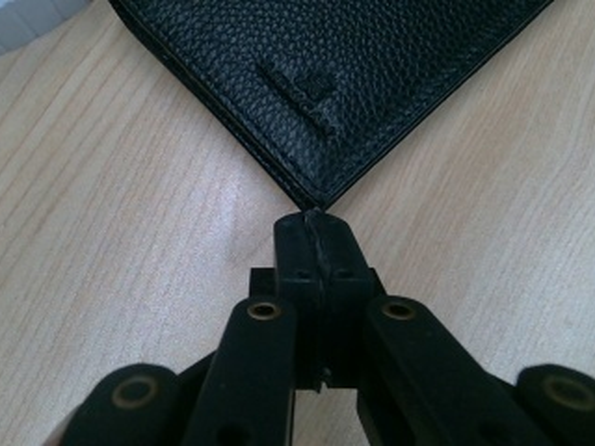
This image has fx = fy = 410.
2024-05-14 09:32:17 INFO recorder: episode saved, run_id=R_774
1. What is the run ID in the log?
The run ID is R_774.
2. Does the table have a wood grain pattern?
Yes, the table has a wood grain pattern.
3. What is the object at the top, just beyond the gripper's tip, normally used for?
Holding cash and cards
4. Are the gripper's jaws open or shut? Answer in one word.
Shut
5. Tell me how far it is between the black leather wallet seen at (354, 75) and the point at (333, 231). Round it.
~5 centimetres
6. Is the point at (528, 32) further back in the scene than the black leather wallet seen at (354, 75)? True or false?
true
